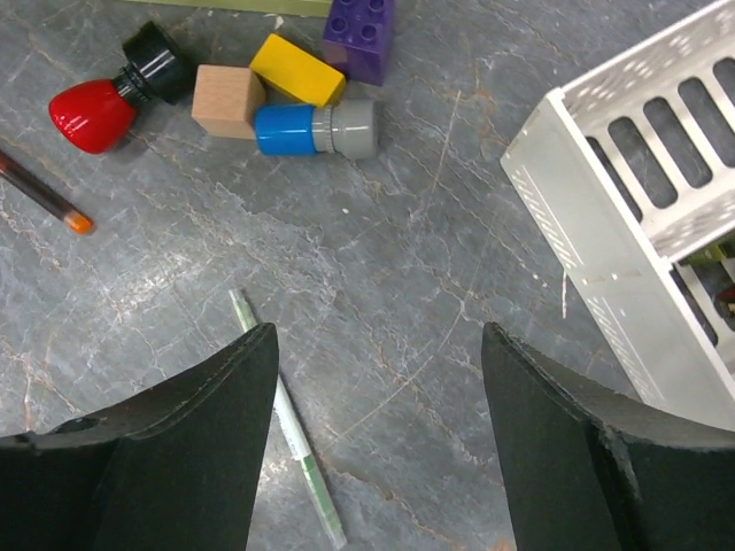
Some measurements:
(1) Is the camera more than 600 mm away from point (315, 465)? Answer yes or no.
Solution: No
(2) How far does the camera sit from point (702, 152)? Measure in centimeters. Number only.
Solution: 27.6
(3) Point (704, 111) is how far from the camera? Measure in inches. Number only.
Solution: 11.0
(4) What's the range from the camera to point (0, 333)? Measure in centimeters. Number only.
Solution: 29.4
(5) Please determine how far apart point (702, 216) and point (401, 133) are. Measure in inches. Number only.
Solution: 6.5
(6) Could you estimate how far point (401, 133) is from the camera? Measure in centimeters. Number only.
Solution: 29.0
